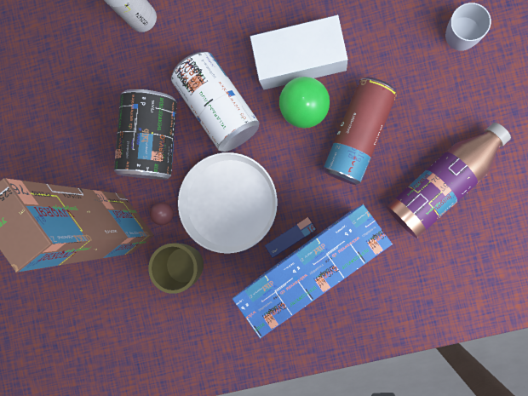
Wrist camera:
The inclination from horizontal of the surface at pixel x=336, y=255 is 0°.
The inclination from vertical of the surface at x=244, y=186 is 90°.
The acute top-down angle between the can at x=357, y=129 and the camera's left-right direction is 67°.
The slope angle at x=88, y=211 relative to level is 90°.
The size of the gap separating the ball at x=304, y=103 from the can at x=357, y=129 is 2.3 cm.
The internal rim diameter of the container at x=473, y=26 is 4.7 cm.
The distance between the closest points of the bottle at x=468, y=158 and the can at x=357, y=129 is 4.6 cm.
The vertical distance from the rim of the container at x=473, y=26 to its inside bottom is 3.5 cm.
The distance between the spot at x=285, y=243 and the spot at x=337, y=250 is 19.0 cm.
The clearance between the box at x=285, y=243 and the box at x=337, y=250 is 0.6 cm.
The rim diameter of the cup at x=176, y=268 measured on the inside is 5.7 cm.
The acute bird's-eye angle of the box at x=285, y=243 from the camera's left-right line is 33°.
